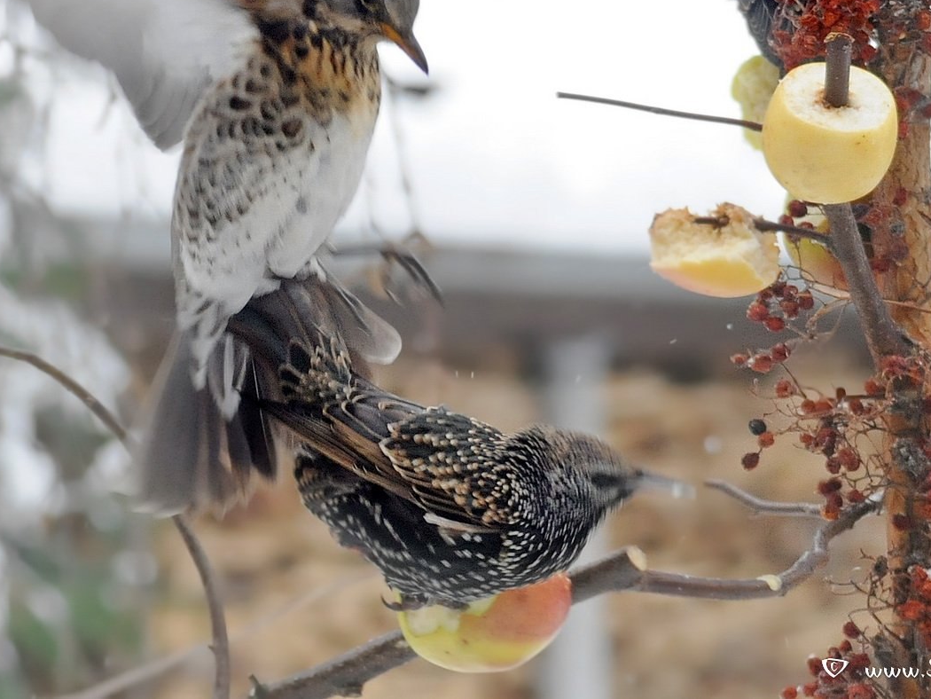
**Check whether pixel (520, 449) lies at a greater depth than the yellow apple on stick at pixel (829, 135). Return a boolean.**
True

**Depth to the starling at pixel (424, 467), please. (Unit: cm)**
78.6

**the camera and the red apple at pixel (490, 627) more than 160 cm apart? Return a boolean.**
False

